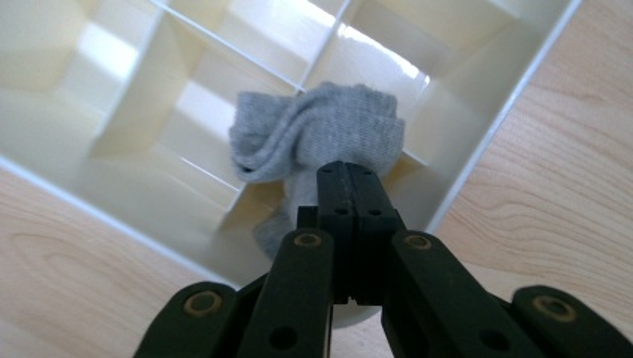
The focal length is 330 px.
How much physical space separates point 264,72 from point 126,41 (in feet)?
0.236

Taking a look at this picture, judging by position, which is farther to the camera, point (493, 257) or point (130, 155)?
point (493, 257)

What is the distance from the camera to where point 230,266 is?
0.108 metres

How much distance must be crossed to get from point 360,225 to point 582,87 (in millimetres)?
171

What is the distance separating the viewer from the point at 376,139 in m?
0.101

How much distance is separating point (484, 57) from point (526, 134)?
2.69 inches

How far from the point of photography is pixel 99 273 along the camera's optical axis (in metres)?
0.180

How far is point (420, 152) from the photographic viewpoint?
13.8 centimetres

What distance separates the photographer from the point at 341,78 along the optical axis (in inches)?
6.55

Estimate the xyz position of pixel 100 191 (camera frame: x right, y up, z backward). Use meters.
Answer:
(-0.071, -0.004, -0.106)

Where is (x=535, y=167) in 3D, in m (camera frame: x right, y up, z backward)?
(0.119, 0.006, -0.174)

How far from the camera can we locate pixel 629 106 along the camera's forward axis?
171 mm

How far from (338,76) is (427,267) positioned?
12.5 centimetres

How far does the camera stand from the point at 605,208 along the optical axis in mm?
177

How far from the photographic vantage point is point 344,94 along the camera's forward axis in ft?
0.327

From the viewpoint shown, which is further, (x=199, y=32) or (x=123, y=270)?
(x=123, y=270)

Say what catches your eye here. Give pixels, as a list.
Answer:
- bunched grey sock (321, 130)

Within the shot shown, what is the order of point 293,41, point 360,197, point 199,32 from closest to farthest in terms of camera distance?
point 360,197 < point 199,32 < point 293,41
